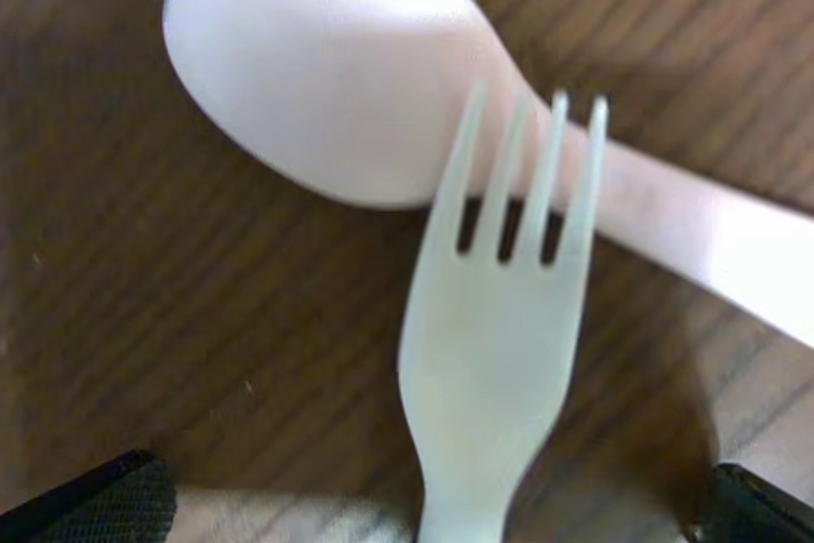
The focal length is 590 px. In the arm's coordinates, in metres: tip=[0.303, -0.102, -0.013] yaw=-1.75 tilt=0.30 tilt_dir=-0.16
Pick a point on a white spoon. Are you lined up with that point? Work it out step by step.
White spoon: at (315, 82)
Going straight down, the gripper lands at: (428, 506)
Error right in the image: about -0.016 m
Error up in the image: about 0.065 m
Image right, in the arm's axes = (cos(yaw), sin(yaw)) = (cos(-1.75), sin(-1.75)) = (-0.178, -0.984)
Image up, in the arm's axes = (-sin(yaw), cos(yaw)) = (0.984, -0.178)
Move = error right * image right + error up * image up = -0.016 * (-0.178, -0.984) + 0.065 * (0.984, -0.178) = (0.067, 0.004) m
Goal = tip + move = (0.303, -0.102) + (0.067, 0.004) = (0.370, -0.098) m
Distance to move = sqrt(0.067^2 + 0.004^2) = 0.067 m
Lined up (within 0.02 m)? 0.067 >= 0.02, so no
